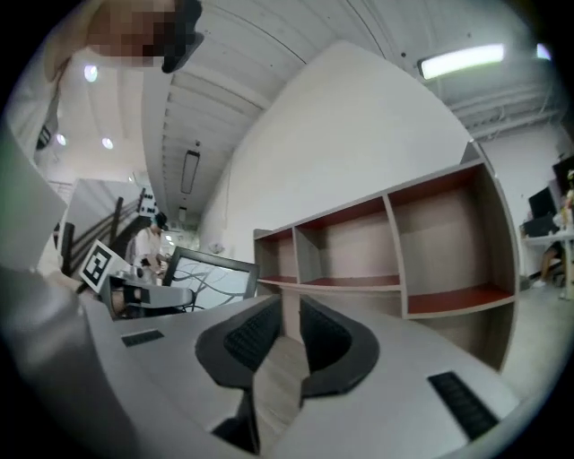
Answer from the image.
Find the real distance, not the image one, between the spot at pixel [392, 312] and the spot at pixel [228, 125]. Reply in plain English.

The actual distance between the spot at pixel [392, 312] and the spot at pixel [228, 125] is close to 238.3 centimeters.

Depth order question: does the spot at pixel [276, 184] come after the spot at pixel [165, 196] going away from the camera?

No

Camera-to-spot at pixel [228, 125] range? Reply in plain English.

The camera is separated from the spot at pixel [228, 125] by 152.5 centimeters.

For my depth test, please say which of the spot at pixel [178, 166] and the spot at pixel [228, 279] is the farther object. Reply in plain English.

In terms of distance to the camera, between the spot at pixel [178, 166] and the spot at pixel [228, 279] the larger belongs to the spot at pixel [178, 166].

Range to the spot at pixel [340, 194]? Reply in plain English.

The spot at pixel [340, 194] lies at roughly 51.8 centimeters from the camera.

